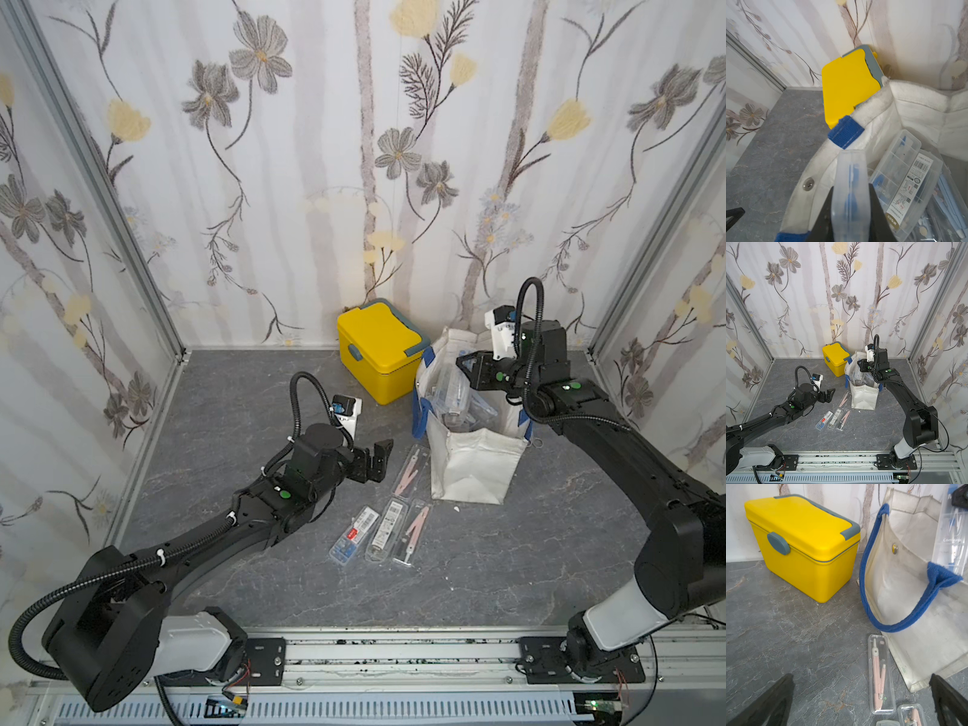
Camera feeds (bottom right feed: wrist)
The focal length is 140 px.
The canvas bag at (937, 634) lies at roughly eight inches from the camera.
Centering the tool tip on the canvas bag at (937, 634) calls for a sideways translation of four inches to the right.
